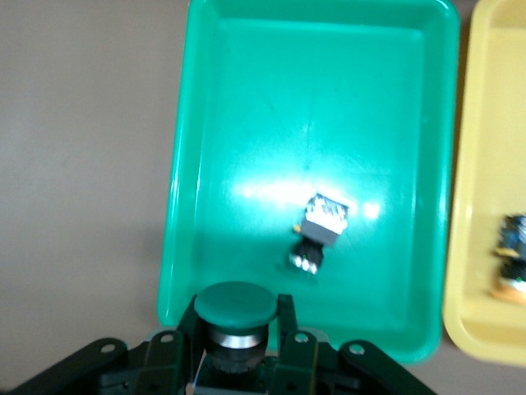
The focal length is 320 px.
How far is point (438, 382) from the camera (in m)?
0.294
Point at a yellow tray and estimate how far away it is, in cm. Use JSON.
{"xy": [486, 325], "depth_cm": 29.1}
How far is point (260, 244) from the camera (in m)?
0.309
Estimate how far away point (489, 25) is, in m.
0.282
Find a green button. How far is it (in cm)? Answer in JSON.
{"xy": [233, 304], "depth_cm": 13.6}
